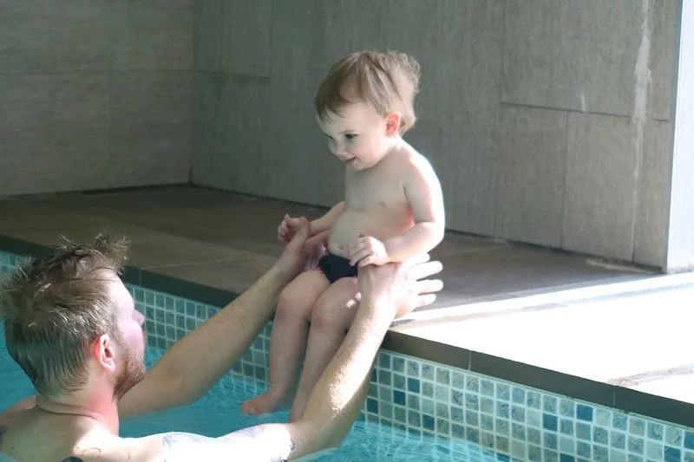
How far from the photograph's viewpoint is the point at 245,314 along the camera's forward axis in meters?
3.98

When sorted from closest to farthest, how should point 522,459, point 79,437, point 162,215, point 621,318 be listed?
point 79,437
point 522,459
point 621,318
point 162,215

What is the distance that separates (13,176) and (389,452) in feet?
13.0

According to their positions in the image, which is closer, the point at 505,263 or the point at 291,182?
the point at 505,263

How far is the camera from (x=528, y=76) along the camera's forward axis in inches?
224

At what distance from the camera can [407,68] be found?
3.92m

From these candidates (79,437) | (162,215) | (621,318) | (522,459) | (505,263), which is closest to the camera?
(79,437)

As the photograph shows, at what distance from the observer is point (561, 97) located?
18.2ft

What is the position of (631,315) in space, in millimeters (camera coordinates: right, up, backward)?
(1033, -305, -4223)

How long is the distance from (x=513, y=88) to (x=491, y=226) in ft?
2.33

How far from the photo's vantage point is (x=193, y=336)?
389cm

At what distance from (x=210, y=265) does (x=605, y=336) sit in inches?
71.4

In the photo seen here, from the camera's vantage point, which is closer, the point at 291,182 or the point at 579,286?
the point at 579,286

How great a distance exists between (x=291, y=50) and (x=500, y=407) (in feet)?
12.4

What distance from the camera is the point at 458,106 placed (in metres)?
6.02

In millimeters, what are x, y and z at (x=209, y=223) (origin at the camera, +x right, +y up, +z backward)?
(-726, 41, -6148)

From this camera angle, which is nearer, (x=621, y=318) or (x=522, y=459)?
(x=522, y=459)

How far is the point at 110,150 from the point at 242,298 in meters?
3.56

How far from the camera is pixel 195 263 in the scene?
16.4ft

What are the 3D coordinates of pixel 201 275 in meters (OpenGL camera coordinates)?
(-0.59, -0.18, -4.73)

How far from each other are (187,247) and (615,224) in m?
1.98

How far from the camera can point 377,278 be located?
3.71 metres

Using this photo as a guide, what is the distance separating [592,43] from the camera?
5.40m
